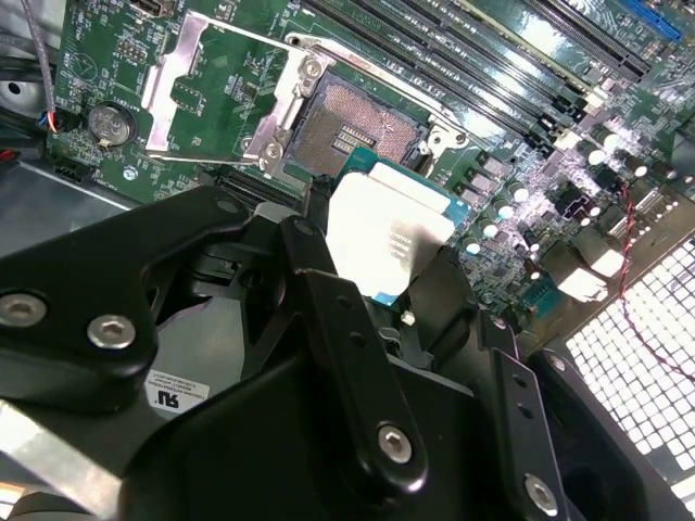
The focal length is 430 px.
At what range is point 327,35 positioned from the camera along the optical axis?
0.637 feet

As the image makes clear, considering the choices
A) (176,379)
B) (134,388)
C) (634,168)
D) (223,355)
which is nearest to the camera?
(134,388)

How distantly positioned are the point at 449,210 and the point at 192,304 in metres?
0.091

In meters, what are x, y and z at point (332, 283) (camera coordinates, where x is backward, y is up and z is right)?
(-0.094, -0.006, -0.003)

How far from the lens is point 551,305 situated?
27.3 cm

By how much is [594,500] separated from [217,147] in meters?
0.213

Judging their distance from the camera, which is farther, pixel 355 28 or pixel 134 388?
pixel 355 28

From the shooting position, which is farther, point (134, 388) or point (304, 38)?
point (304, 38)

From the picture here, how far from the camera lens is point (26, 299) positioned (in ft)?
0.200

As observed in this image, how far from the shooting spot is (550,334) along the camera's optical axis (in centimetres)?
26.6

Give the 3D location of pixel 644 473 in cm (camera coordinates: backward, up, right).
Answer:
(-8.7, -4.4, 6.1)

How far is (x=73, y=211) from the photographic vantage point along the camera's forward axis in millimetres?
221

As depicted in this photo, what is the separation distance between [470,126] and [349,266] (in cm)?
11.0

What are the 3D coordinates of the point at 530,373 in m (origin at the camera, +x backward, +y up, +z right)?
(-0.100, -0.027, 0.043)

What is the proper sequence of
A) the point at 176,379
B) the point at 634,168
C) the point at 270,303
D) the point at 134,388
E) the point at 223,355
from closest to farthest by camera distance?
the point at 134,388, the point at 270,303, the point at 176,379, the point at 223,355, the point at 634,168

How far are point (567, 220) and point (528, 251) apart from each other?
1.10 inches

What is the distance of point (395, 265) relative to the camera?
0.527ft

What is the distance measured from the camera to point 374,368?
0.075 metres

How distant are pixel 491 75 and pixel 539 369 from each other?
0.481 feet

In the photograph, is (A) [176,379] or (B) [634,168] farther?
(B) [634,168]

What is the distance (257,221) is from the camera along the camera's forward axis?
11.8 centimetres

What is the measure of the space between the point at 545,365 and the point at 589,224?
0.557ft

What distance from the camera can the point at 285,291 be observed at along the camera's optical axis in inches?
3.87
